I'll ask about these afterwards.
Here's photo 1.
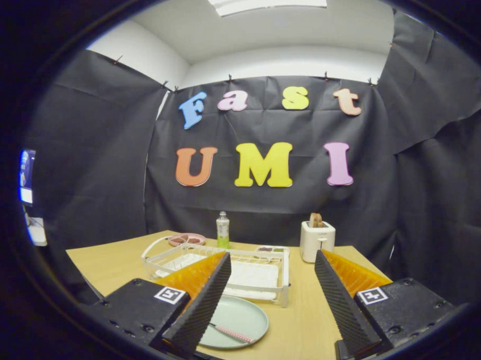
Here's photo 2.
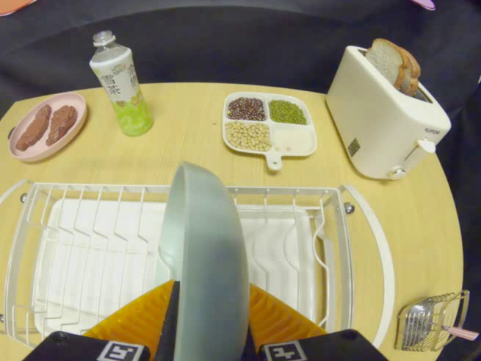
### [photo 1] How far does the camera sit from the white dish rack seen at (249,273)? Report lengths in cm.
Roughly 47.0cm.

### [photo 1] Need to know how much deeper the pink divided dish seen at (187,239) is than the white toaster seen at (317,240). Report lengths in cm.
Roughly 29.4cm.

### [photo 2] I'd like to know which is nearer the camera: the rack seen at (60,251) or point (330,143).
The rack seen at (60,251).

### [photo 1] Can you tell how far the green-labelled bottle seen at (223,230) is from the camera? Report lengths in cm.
Roughly 74.9cm.

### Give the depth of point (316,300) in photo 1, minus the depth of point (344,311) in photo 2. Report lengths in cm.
9.1cm.

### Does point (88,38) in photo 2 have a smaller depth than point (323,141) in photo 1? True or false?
True.

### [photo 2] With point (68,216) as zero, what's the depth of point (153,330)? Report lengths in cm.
Roughly -21.2cm.

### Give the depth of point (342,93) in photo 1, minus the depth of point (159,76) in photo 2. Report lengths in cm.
41.8cm.

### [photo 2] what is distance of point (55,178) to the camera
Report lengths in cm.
Roughly 32.8cm.

